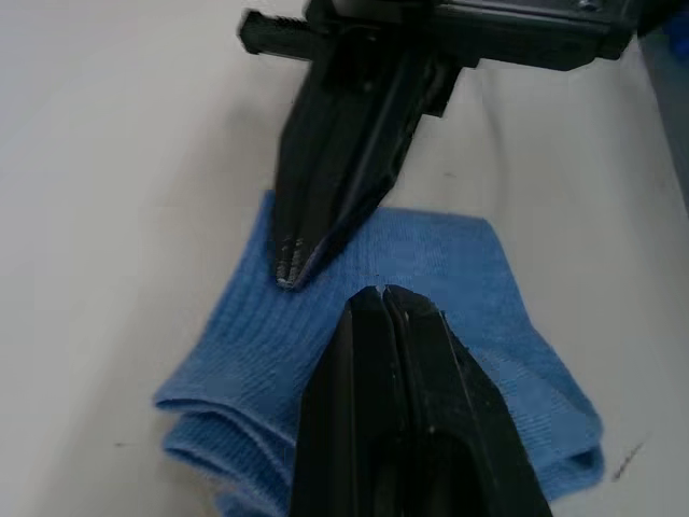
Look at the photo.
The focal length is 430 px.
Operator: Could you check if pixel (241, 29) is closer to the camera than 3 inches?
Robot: no
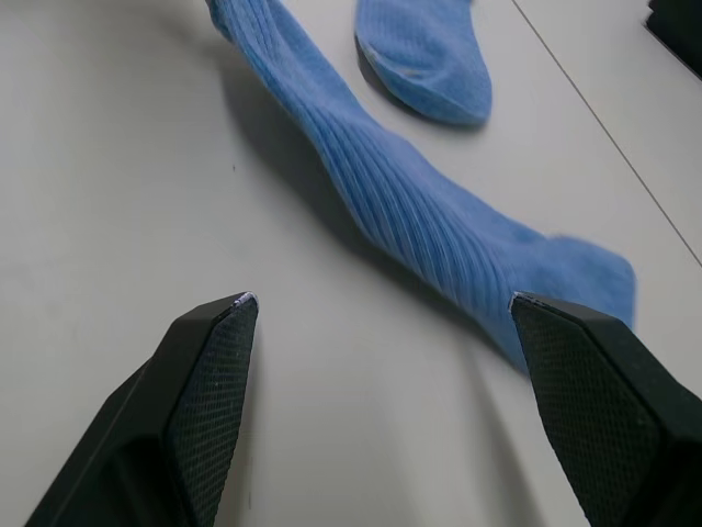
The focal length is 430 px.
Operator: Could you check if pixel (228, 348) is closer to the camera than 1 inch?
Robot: no
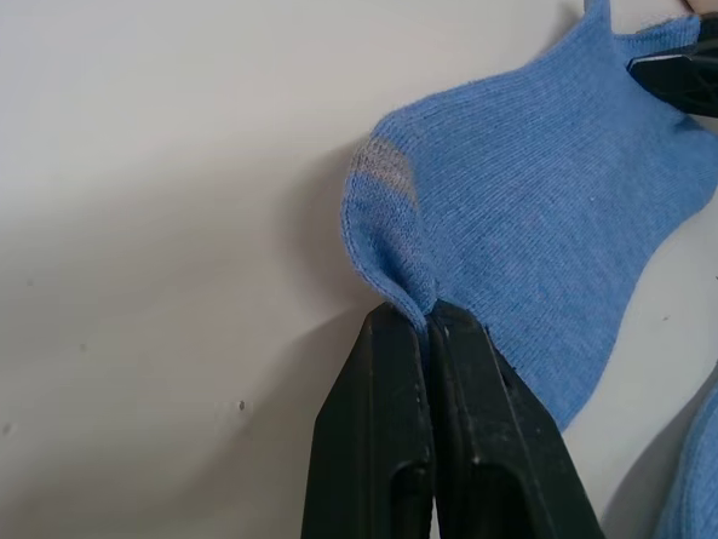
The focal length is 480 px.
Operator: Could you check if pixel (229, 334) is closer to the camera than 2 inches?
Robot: no
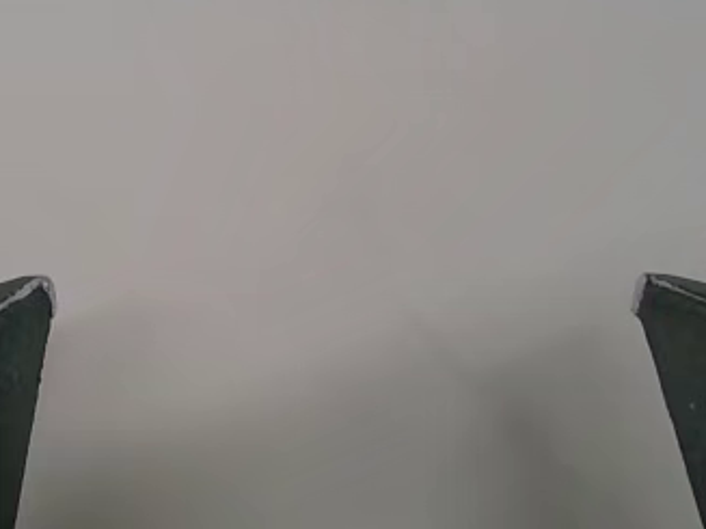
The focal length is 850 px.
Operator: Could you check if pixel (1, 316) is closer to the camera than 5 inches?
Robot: yes
